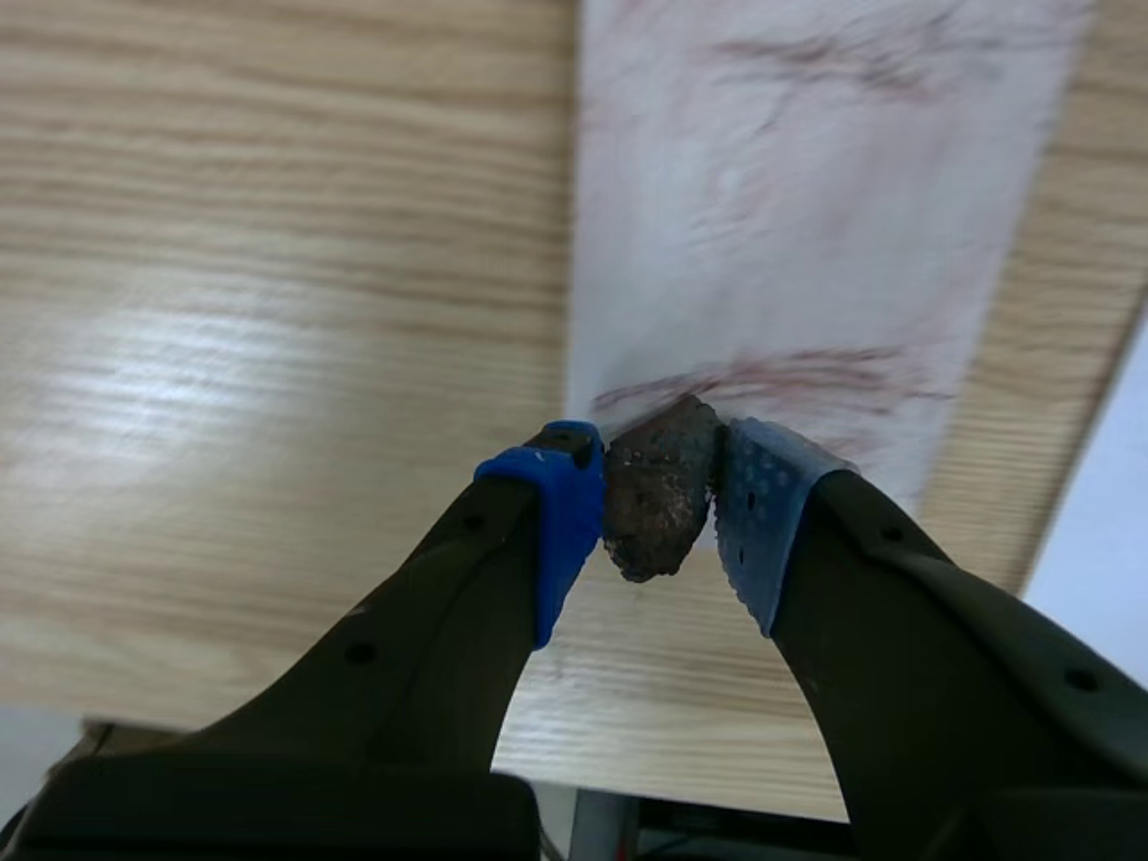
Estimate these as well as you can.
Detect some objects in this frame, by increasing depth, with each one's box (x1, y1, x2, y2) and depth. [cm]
- white paper sheet: [567, 0, 1091, 508], 9.9 cm
- white paper sheet: [1024, 309, 1148, 689], 13.5 cm

